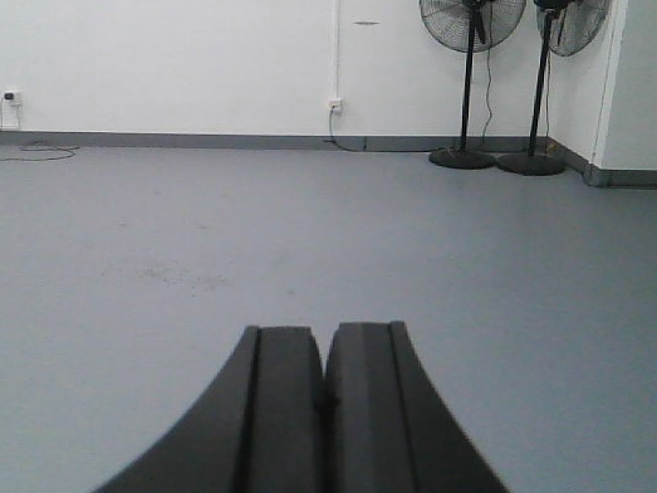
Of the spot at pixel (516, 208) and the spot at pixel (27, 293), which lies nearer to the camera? spot at pixel (27, 293)
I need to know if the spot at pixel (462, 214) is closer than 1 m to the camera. nope
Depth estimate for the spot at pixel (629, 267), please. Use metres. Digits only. 2.41
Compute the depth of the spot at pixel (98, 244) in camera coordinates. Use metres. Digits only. 2.52
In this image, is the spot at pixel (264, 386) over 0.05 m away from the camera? yep
